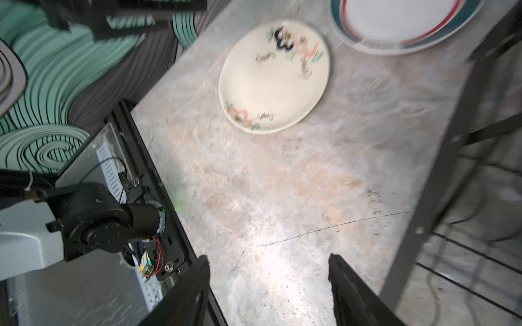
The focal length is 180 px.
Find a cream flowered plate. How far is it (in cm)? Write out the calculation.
Pixel: (276, 68)
Edges: (230, 120), (317, 33)
Apparent span = sqrt((317 - 230)**2 + (120 - 33)**2) = 123 px
True span ~ 21.2 cm
Depth = focal length * true span / apparent span = 180 * 21.2 / 123 = 31.0 cm
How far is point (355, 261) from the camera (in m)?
0.24
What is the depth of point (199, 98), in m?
0.39
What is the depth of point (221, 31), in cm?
40.5
